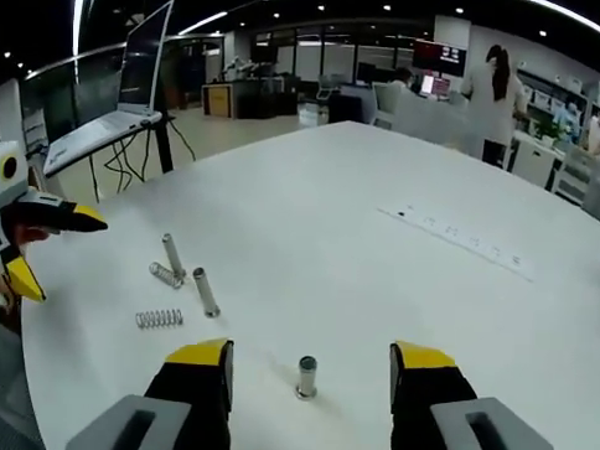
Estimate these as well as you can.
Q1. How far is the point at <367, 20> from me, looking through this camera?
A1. 429.4 centimetres

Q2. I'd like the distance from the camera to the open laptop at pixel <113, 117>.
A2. 51.2 centimetres

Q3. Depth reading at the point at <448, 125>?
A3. 101.9 centimetres

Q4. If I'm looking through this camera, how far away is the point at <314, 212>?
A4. 41.9 centimetres

